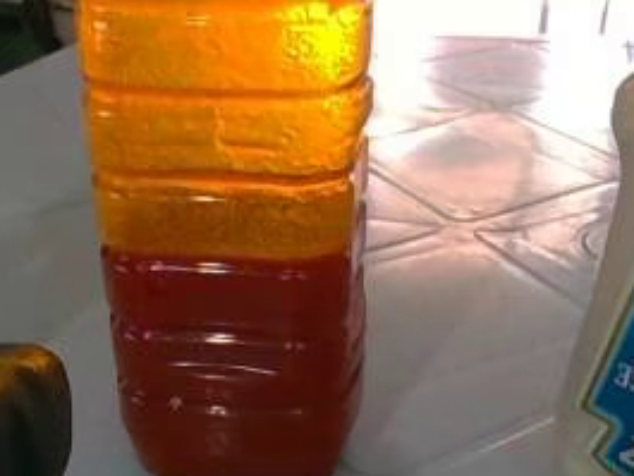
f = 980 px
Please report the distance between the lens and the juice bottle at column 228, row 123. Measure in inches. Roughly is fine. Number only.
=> 7
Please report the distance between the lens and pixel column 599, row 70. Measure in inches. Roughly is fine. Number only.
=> 25
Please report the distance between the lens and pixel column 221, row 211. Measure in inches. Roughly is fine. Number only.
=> 8
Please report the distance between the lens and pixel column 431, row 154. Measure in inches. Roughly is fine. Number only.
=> 18
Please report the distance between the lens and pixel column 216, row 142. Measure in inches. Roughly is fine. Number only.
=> 8
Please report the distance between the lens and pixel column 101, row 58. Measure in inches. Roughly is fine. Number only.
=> 7
